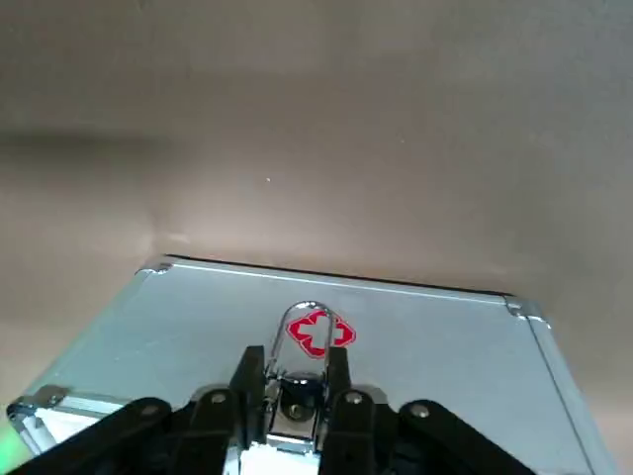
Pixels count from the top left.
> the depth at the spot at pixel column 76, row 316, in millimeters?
Close to 302 mm.
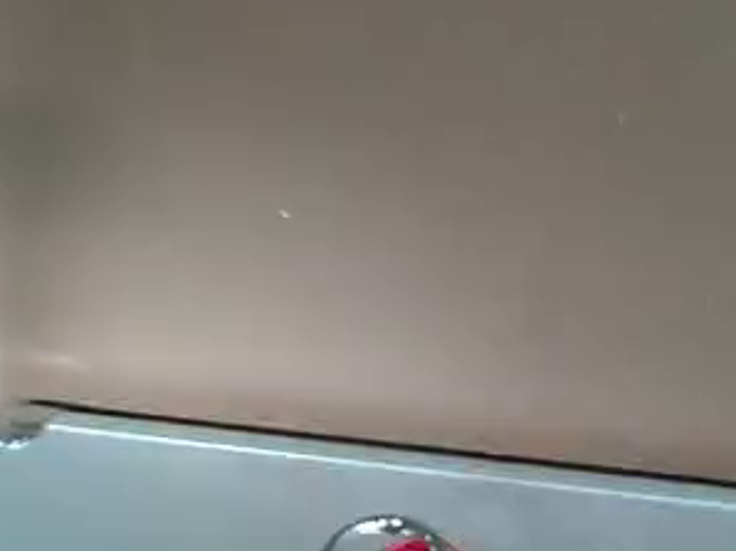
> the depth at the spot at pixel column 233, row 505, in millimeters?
Close to 216 mm.
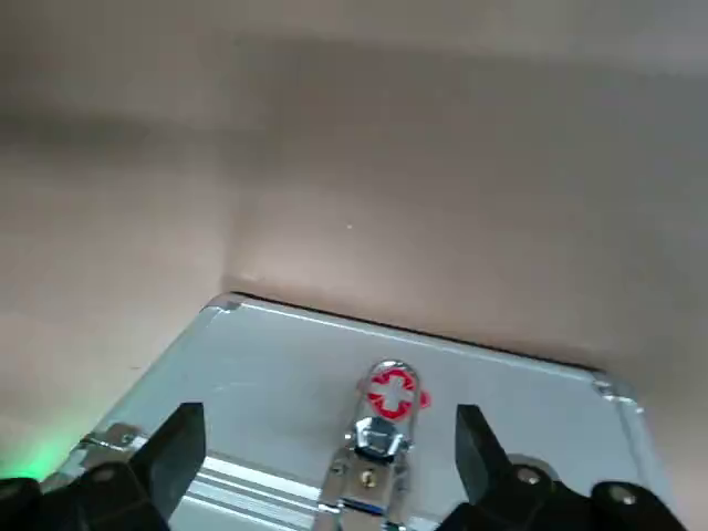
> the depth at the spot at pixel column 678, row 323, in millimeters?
Close to 214 mm.
